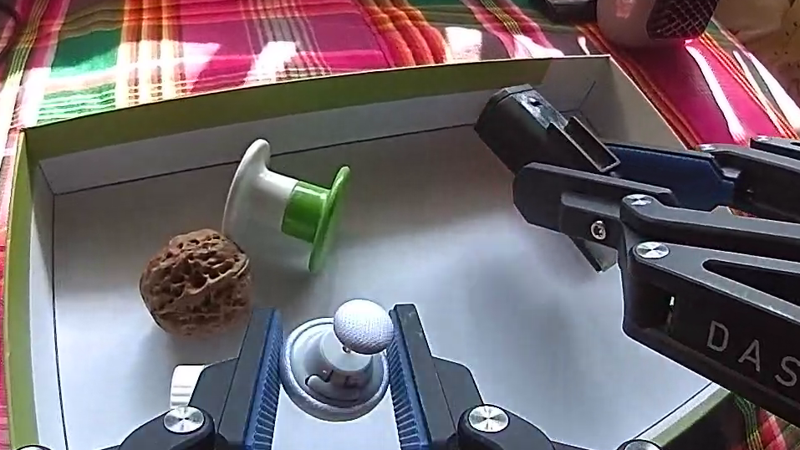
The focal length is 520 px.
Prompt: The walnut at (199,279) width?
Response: Just about 0.031 metres.

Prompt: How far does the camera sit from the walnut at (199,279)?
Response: About 0.131 metres.

